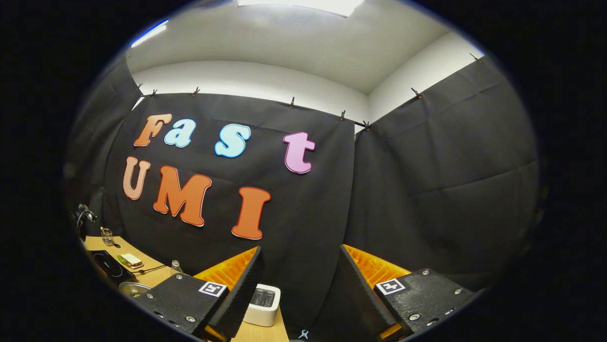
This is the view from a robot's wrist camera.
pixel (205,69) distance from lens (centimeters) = 157.6
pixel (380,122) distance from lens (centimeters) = 93.2
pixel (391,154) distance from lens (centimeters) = 77.8
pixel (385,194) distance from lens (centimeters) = 72.6
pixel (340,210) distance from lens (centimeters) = 82.0
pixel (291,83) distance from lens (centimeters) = 190.1
